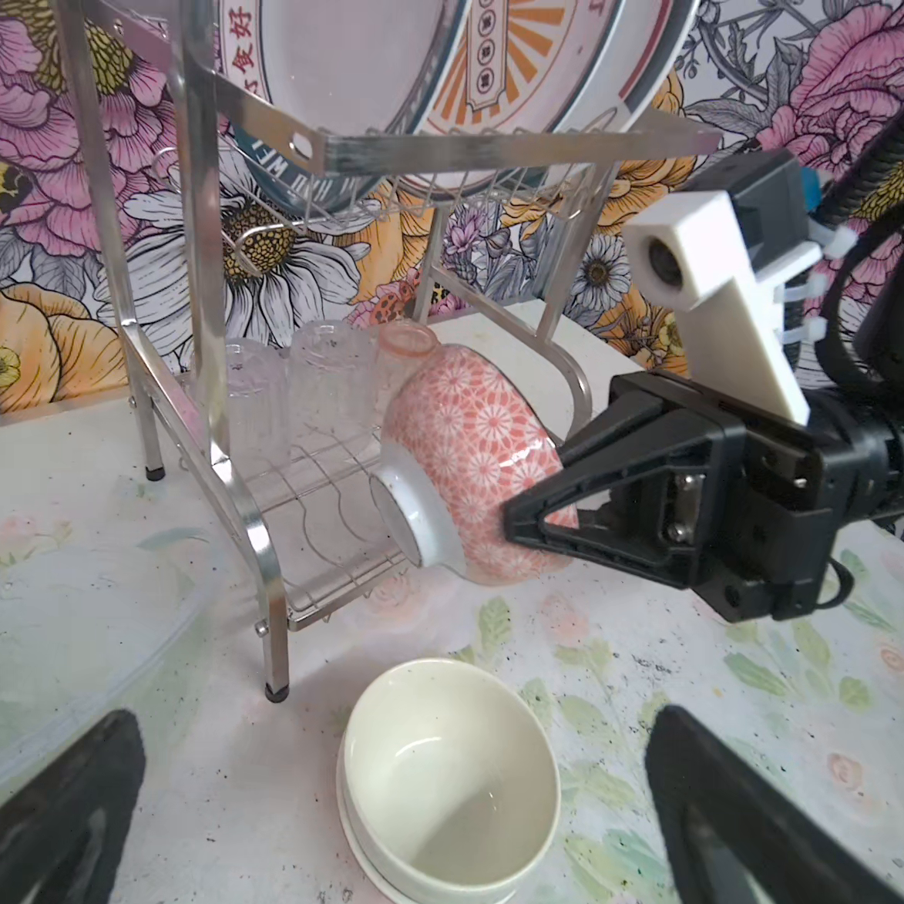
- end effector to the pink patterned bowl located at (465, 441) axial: 0.12 m
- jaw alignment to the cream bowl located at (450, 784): right 0.04 m, down 0.24 m
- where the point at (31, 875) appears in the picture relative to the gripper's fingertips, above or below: below
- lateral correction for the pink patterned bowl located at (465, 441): right
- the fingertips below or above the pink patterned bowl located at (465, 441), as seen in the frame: below
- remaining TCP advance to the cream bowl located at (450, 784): 0.14 m
